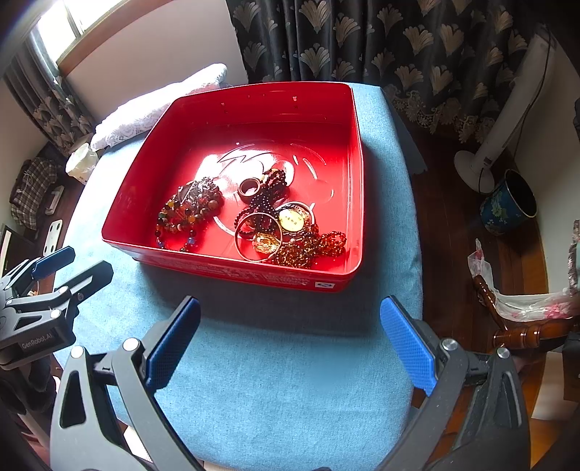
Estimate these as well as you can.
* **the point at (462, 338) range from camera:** 57.3 cm.
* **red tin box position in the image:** (254, 270)
